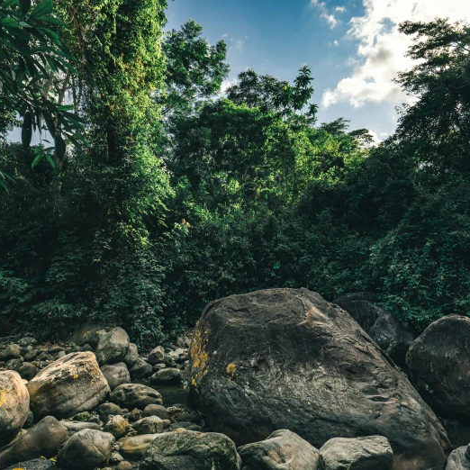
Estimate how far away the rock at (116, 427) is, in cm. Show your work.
Opposite edges: (108, 418), (128, 432)
Actual span ~ 29.6 cm
Apparent span = sqrt((128 - 108)**2 + (432 - 418)**2) = 24 px
Focal length ~ 380 px
Depth = focal length * actual span / apparent span = 380 * 29.6 / 24 = 468.7 cm
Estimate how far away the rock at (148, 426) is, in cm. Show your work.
Opposite edges: (132, 426), (164, 424)
Actual span ~ 39.1 cm
Apparent span = sqrt((164 - 132)**2 + (426 - 424)**2) = 32 px
Depth = focal length * actual span / apparent span = 380 * 39.1 / 32 = 464.3 cm
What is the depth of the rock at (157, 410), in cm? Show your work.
Opposite edges: (142, 411), (169, 416)
Actual span ~ 37.2 cm
Apparent span = sqrt((169 - 142)**2 + (416 - 411)**2) = 27 px
Depth = focal length * actual span / apparent span = 380 * 37.2 / 27 = 523.6 cm
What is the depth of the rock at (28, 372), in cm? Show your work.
Opposite edges: (21, 377), (35, 364)
Actual span ~ 32.7 cm
Apparent span = sqrt((35 - 21)**2 + (377 - 364)**2) = 19 px
Depth = focal length * actual span / apparent span = 380 * 32.7 / 19 = 654.0 cm
